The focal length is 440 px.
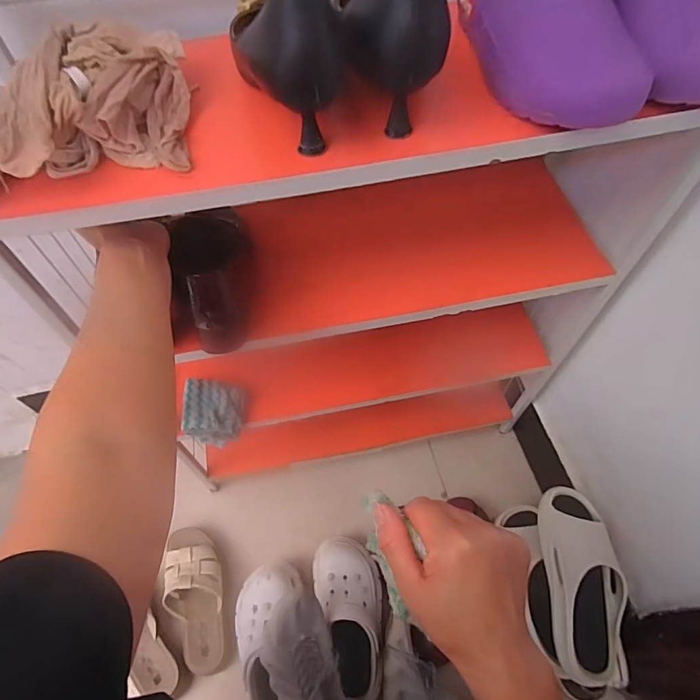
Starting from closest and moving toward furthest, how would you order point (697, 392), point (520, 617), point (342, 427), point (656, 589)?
point (520, 617)
point (697, 392)
point (656, 589)
point (342, 427)

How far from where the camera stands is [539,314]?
2.532ft

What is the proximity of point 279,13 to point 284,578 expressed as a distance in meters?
0.716

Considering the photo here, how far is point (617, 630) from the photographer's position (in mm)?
594

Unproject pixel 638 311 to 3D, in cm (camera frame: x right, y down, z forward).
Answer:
(37.5, -4.3, 60.5)

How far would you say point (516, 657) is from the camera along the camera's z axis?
245 millimetres

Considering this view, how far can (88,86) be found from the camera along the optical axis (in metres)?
0.354

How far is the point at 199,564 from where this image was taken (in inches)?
28.15

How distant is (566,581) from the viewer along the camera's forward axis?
0.597 meters

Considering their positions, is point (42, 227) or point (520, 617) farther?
point (42, 227)

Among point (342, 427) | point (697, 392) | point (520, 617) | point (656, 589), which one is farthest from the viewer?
point (342, 427)

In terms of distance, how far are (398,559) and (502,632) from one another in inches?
2.86

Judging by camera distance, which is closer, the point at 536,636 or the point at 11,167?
the point at 11,167

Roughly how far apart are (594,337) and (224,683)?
80.6 cm

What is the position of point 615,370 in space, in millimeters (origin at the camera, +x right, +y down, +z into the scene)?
(378, 37, 649)

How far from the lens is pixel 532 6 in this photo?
0.375m

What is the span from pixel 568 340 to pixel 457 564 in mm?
533

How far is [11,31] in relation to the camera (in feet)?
1.549

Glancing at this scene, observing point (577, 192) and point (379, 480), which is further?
point (379, 480)

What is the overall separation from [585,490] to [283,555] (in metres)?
0.554

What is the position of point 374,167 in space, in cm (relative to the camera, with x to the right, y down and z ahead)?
(1.9, -13.9, 37.2)

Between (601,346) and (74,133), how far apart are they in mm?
673

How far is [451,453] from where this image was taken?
3.300ft
